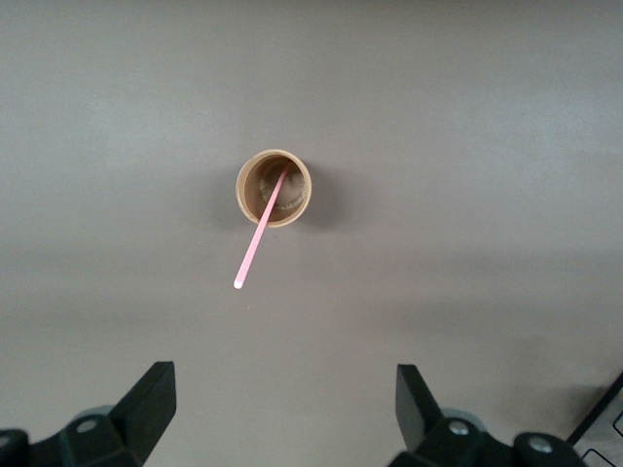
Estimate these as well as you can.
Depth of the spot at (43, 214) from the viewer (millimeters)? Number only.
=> 534
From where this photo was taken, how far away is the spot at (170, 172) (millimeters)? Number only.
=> 523
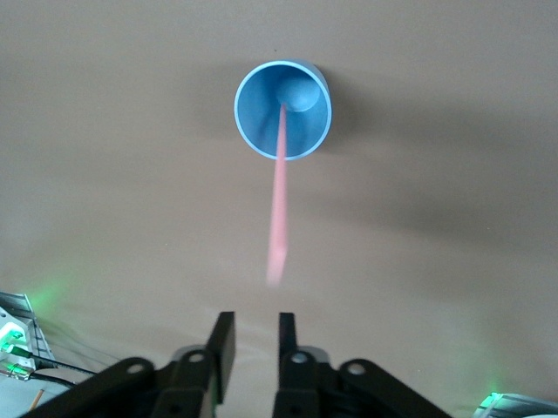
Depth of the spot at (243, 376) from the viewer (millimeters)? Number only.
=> 634
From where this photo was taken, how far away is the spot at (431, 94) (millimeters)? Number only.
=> 339
